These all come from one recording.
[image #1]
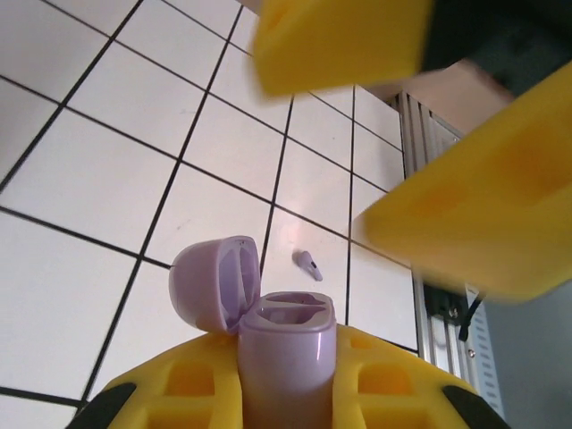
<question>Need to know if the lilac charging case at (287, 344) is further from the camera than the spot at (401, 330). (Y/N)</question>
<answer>N.</answer>
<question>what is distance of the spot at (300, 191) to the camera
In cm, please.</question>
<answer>38.7</answer>
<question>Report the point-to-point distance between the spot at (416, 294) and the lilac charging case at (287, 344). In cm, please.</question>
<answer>39.3</answer>
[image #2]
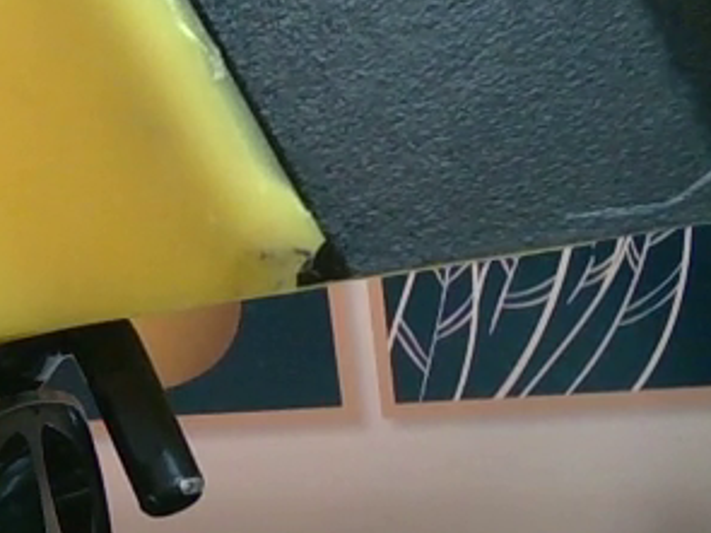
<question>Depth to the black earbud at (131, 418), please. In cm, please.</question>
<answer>8.1</answer>
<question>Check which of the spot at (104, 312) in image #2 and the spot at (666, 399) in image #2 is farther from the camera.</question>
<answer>spot at (666, 399) in image #2</answer>
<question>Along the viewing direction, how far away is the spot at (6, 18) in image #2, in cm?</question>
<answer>6.6</answer>
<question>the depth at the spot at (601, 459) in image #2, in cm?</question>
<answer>74.7</answer>
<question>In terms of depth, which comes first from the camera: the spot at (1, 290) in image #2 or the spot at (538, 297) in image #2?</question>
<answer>spot at (1, 290) in image #2</answer>
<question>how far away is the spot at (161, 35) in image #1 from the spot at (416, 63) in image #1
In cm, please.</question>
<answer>34.9</answer>
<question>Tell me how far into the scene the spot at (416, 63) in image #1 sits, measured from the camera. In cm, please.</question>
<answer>11.1</answer>
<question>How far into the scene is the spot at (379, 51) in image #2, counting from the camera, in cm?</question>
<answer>6.9</answer>
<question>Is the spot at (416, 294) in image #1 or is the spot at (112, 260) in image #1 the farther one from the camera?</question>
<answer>spot at (416, 294) in image #1</answer>
